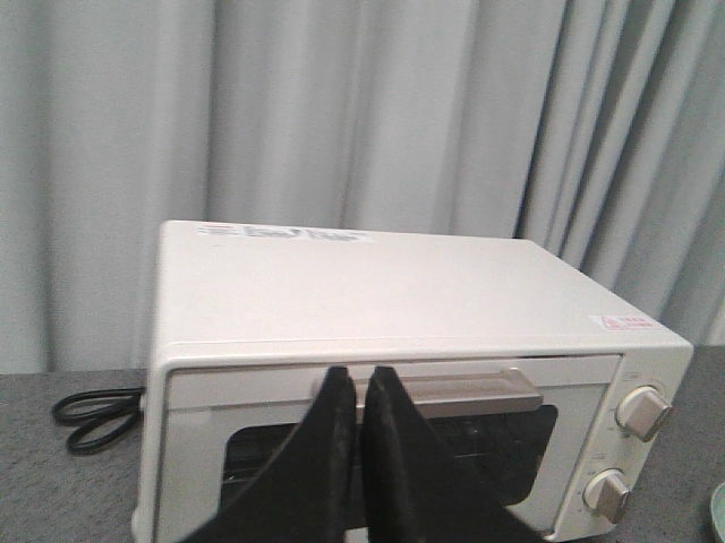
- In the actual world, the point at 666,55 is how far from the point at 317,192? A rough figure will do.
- approximately 18 in
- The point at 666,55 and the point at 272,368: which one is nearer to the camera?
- the point at 272,368
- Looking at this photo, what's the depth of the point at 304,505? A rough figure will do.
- approximately 3 in
